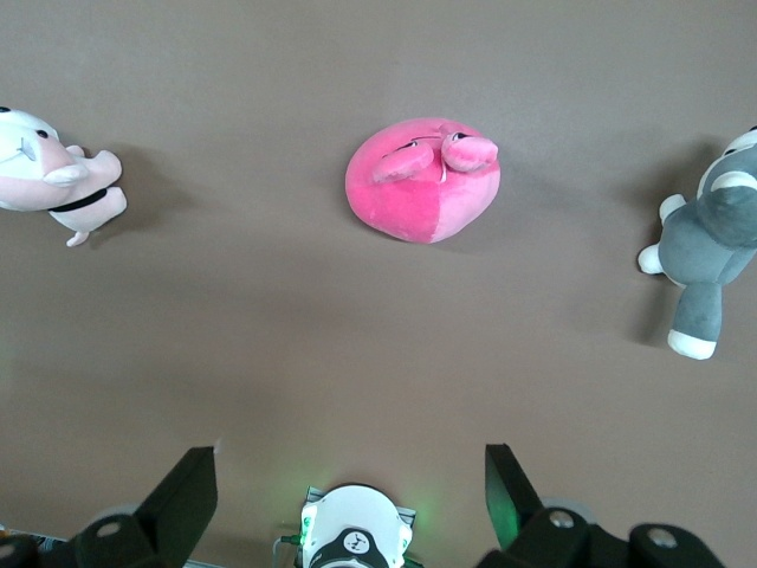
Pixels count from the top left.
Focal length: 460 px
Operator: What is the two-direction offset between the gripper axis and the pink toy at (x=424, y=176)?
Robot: You'd move 6.0 cm to the right and 13.8 cm up.
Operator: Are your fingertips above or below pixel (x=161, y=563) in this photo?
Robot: In the photo, the fingertips are above pixel (x=161, y=563).
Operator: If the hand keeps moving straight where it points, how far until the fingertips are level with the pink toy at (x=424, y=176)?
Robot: Roughly 34.4 cm.
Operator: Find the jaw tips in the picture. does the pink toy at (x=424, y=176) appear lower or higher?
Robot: In the picture, the pink toy at (x=424, y=176) appears higher than the jaw tips.
